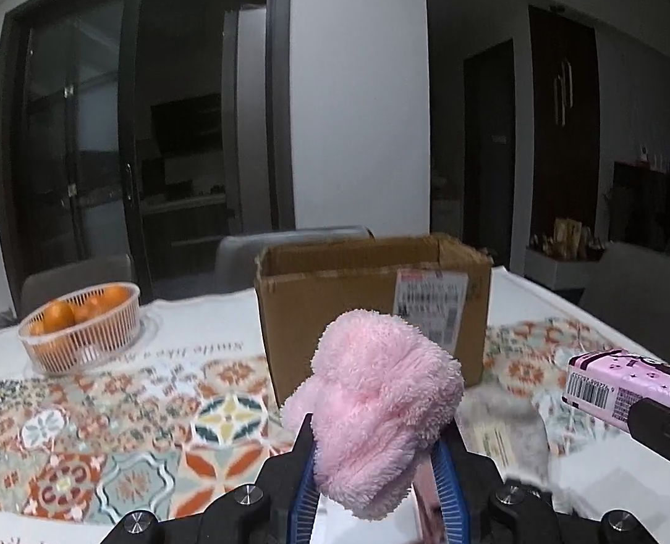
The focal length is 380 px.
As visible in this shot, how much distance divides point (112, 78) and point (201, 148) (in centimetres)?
213.1

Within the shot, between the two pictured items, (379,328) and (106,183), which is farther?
(106,183)

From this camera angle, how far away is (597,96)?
7.434 ft

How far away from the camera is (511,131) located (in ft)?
8.81

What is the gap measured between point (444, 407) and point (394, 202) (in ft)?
5.19

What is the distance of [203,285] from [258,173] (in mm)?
1829

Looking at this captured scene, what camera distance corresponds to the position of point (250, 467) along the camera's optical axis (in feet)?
1.02

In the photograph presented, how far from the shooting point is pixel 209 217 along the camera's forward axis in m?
3.34

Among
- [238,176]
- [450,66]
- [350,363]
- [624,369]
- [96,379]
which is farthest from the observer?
[450,66]

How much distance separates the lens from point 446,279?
358mm

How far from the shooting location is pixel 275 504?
7.0 cm

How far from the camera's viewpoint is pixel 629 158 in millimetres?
2416

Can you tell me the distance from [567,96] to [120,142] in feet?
9.25

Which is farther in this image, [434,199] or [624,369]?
[434,199]

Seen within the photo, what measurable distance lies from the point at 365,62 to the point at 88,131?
4.285 ft

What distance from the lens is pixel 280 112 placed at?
148.1cm

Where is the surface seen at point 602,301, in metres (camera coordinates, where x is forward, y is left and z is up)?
(0.602, -0.514, -0.041)

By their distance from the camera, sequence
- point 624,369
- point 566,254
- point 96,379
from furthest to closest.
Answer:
point 566,254, point 96,379, point 624,369

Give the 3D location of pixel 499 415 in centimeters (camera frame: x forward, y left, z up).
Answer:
(27.3, -13.3, -11.5)

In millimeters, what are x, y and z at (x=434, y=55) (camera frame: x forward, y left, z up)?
(3307, -913, 2230)

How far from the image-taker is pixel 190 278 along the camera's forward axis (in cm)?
339.9

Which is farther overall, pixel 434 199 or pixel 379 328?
pixel 434 199
